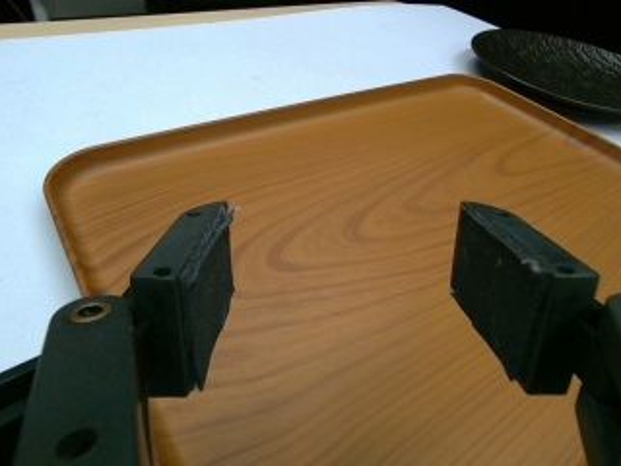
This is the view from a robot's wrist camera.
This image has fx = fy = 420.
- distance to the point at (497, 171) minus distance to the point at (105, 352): 23.5 cm
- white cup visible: false
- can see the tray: true
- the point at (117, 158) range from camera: 25.1 cm
